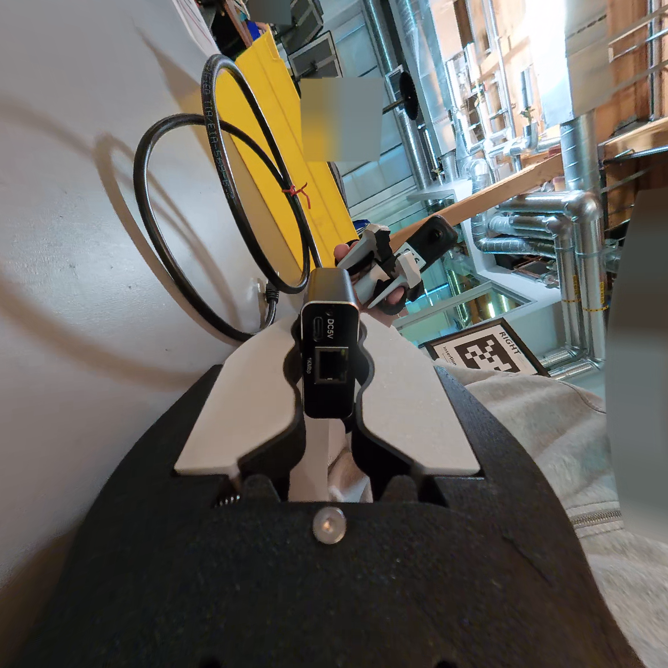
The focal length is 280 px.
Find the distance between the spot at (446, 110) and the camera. 173.9 in or so.
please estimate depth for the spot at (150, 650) Looks like 1.5 in.
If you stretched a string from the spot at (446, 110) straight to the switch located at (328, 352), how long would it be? Straight line: 230.3 in.
